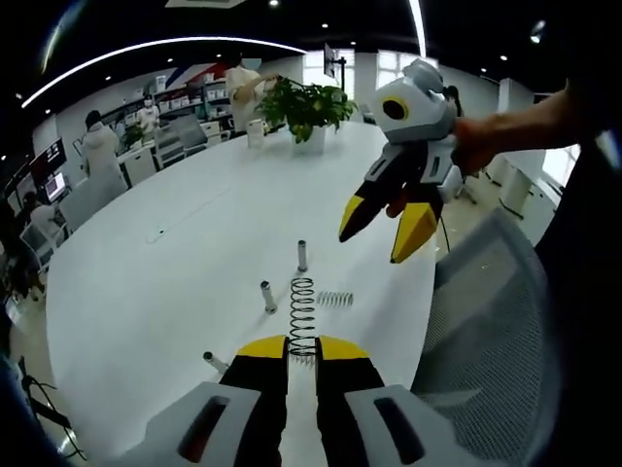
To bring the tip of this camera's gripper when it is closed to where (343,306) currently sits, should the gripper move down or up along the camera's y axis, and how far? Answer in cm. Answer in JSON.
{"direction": "down", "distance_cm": 3.4}

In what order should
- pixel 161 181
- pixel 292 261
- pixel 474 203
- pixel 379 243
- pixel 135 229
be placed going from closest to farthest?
1. pixel 292 261
2. pixel 379 243
3. pixel 135 229
4. pixel 161 181
5. pixel 474 203

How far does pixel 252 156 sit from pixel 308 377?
85.7cm

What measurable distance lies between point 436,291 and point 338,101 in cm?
71.8

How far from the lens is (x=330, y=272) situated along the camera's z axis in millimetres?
330

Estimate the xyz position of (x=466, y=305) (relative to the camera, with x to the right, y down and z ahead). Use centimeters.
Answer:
(24.5, 9.7, 23.3)

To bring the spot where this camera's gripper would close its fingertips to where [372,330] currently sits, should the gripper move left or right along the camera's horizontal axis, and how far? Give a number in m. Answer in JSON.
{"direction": "right", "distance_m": 0.087}

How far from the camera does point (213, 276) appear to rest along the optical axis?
1.066ft

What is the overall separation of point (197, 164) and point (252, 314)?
834 mm

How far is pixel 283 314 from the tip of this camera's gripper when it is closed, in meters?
0.167

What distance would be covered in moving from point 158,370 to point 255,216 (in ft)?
1.215

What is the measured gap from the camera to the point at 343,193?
538 millimetres

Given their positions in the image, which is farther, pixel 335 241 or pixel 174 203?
pixel 174 203

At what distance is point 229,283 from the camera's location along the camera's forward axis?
1.030ft

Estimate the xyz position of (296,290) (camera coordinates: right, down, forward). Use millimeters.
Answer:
(-14, 73, 305)

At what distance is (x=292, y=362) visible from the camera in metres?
0.220

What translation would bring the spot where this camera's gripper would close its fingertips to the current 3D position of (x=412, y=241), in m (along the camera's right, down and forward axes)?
(0.072, -0.059, 0.016)

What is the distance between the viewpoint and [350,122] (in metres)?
1.675

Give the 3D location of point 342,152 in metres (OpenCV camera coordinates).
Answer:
(0.162, -0.399, 0.837)

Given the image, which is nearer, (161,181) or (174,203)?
(174,203)

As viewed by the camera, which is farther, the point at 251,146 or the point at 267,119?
the point at 251,146

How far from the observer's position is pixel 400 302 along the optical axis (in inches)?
11.01

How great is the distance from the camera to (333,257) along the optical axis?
356 mm

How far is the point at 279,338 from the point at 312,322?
0.171m

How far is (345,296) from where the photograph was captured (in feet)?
0.963

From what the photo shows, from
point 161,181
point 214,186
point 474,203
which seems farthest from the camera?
point 474,203

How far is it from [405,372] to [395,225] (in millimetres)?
314
